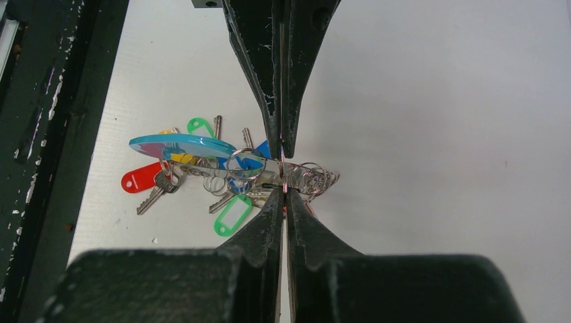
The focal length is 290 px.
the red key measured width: 2.2 centimetres
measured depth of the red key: 28.7 centimetres
